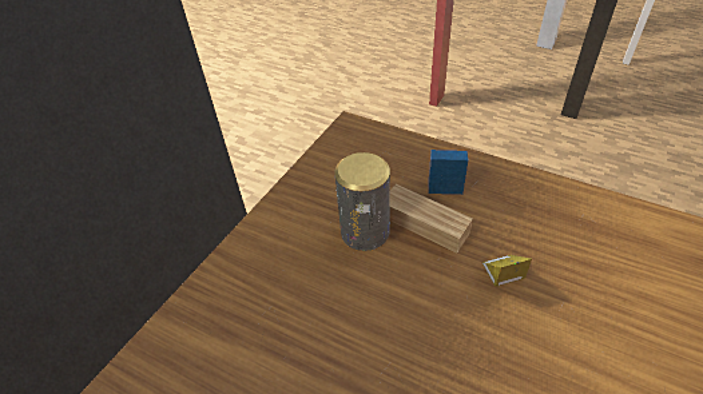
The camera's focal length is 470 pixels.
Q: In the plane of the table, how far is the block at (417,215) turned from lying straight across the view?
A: Approx. 36 degrees.
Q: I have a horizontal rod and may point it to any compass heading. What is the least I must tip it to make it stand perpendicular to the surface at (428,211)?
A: Approx. 90 degrees.
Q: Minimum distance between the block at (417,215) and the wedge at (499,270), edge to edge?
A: Approx. 3.4 centimetres.
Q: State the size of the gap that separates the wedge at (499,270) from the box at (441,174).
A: Approx. 11.8 centimetres.
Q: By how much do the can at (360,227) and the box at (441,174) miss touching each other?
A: Approx. 8.5 centimetres.
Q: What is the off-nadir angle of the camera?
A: Approx. 44 degrees.
